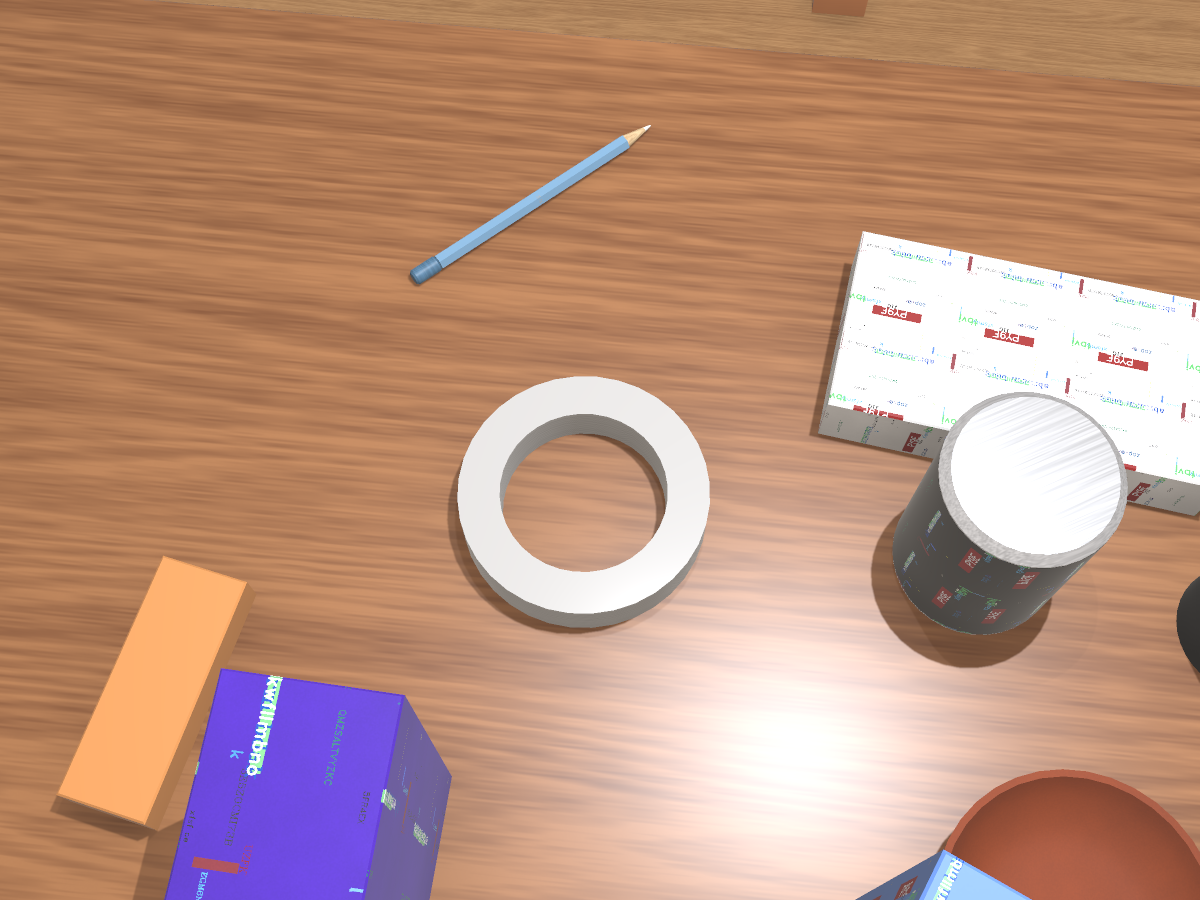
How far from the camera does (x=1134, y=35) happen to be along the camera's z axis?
191.0 cm

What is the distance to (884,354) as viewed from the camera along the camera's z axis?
2.243 feet

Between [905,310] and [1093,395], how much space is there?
9.3 cm

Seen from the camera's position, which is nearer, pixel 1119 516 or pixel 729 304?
pixel 1119 516

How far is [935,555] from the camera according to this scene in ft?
2.025

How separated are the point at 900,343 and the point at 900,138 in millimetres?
140

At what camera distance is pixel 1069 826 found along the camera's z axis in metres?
0.634

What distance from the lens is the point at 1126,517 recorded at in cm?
69.2

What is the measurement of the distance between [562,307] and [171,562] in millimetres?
221

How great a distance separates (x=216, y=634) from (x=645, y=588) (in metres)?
0.189

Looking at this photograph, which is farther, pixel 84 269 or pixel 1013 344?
pixel 84 269

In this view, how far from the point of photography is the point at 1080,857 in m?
0.632

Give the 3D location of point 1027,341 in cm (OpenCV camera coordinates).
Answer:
(19.7, -5.0, 68.6)

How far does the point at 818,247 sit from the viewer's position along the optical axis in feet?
2.446

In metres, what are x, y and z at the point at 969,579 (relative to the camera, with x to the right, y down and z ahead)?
(0.151, 0.053, 0.608)

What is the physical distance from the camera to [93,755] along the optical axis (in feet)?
2.075

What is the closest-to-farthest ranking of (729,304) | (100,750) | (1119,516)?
(1119,516) → (100,750) → (729,304)

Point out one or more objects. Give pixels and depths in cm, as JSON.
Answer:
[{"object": "can", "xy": [1008, 512], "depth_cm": 57.7}, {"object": "block", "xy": [158, 693], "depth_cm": 64.2}]
